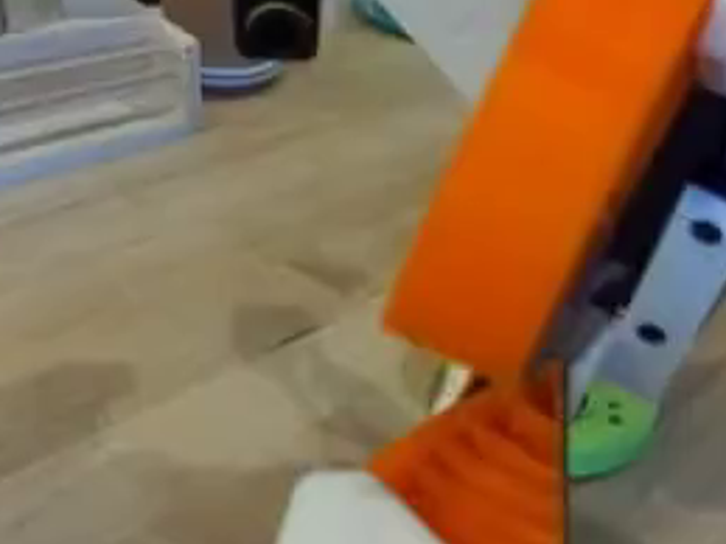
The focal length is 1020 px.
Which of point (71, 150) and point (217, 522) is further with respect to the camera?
point (71, 150)

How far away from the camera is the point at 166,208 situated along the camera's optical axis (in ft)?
1.687

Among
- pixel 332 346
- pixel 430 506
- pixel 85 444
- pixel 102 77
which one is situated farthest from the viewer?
pixel 102 77

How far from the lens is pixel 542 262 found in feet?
0.392

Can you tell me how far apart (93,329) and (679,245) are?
11.09 inches

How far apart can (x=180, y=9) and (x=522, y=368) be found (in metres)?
0.507

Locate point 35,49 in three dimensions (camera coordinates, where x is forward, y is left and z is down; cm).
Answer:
(52.5, 14.9, -10.3)

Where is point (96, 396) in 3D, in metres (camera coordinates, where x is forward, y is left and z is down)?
(0.404, 0.097, 0.047)

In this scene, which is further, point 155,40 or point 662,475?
point 155,40

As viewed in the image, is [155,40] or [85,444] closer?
[85,444]

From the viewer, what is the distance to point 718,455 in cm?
40.1

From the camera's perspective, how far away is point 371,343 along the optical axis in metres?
0.442

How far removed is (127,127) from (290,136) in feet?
0.278

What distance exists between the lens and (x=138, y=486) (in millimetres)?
368

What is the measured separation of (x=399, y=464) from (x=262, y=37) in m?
0.214

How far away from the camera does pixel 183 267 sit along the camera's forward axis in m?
0.477

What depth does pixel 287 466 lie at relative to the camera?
1.245 ft

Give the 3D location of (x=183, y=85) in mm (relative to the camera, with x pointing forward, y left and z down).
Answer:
(560, 89, -95)

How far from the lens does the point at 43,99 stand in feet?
1.744

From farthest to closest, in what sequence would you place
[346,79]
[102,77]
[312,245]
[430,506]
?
1. [346,79]
2. [102,77]
3. [312,245]
4. [430,506]

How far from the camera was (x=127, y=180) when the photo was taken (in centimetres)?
53.2

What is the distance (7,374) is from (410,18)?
0.737ft
